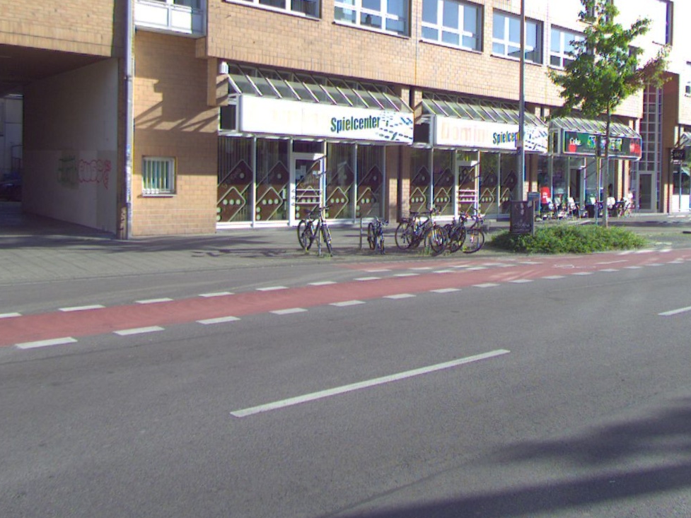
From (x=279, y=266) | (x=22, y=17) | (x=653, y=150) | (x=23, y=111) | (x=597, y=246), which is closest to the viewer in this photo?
(x=279, y=266)

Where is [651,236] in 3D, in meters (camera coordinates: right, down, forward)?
(10.00, -0.72, 22.98)

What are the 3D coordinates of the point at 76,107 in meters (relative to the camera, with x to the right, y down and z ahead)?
(-7.54, -4.08, 19.35)

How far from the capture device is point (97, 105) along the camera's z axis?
1820cm

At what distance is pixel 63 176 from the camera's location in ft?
66.7

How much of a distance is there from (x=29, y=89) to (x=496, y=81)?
54.4 feet

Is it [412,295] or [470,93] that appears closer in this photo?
[412,295]

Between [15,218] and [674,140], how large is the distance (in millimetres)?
31840

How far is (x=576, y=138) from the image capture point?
95.4 feet

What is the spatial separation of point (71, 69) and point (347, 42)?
27.0ft

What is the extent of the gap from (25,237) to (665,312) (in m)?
13.6

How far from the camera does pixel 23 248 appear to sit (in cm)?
1480

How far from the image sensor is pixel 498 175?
28.1 metres

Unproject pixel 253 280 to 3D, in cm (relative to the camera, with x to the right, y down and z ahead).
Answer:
(-150, 33, 1162)

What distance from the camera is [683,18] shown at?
1398 inches

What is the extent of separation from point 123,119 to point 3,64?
491cm

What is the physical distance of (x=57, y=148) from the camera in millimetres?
20660

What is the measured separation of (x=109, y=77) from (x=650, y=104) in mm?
29251

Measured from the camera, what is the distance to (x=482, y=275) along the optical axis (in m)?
12.5

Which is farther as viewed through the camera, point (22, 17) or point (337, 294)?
point (22, 17)

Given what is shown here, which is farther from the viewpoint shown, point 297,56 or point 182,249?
point 297,56

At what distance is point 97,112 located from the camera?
18168 millimetres

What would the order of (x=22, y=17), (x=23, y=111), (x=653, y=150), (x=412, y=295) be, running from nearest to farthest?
1. (x=412, y=295)
2. (x=22, y=17)
3. (x=23, y=111)
4. (x=653, y=150)
